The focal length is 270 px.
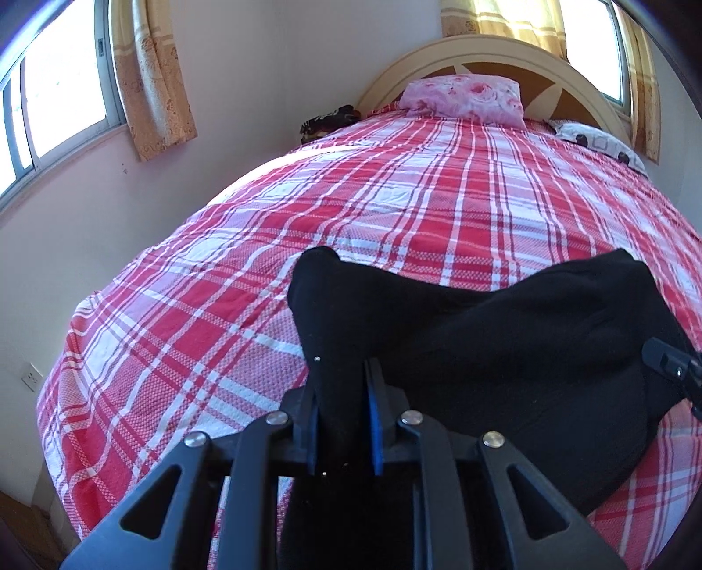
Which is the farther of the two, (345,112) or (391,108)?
(345,112)

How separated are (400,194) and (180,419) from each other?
1.058ft

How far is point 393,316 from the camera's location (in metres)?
0.13

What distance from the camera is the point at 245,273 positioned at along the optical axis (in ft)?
0.74

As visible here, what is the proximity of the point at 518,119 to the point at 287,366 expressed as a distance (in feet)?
3.96

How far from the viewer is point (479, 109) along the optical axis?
77.6 cm

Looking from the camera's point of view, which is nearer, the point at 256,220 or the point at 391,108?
the point at 256,220

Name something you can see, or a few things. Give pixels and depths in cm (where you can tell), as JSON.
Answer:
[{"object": "black knit fabric pants", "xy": [505, 347], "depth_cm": 12.0}, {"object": "pink floral pillow", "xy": [465, 99], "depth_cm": 78.8}, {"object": "cream arched wooden headboard", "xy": [483, 48]}]

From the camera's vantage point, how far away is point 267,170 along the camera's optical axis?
499 mm

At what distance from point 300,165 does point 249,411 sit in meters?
0.45

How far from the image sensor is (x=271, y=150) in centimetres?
147.7

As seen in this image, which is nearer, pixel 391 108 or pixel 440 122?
pixel 440 122

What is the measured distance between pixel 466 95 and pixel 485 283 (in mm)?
1097

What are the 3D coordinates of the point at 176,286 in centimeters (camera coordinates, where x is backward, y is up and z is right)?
(-22.7, 1.2, -16.3)

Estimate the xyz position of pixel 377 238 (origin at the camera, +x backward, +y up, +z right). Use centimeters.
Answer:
(-24.4, 5.6, 3.2)

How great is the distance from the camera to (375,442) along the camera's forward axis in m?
0.07

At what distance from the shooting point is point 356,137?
25.24 inches

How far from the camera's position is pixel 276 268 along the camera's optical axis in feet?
0.74
